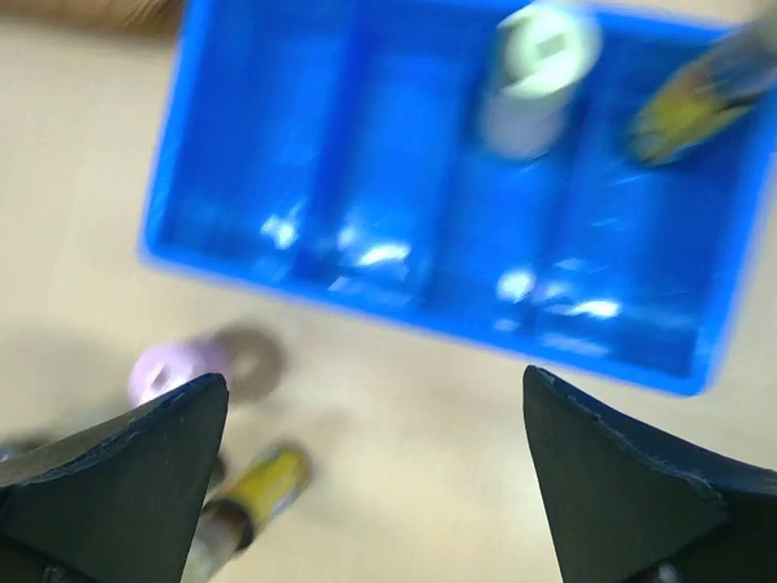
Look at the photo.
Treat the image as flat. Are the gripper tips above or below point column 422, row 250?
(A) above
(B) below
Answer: B
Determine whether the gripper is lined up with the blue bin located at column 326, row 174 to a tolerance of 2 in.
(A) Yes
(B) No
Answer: B
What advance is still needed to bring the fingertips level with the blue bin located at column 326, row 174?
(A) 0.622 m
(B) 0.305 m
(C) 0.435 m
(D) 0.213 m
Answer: D
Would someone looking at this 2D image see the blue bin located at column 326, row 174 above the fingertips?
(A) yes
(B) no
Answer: A
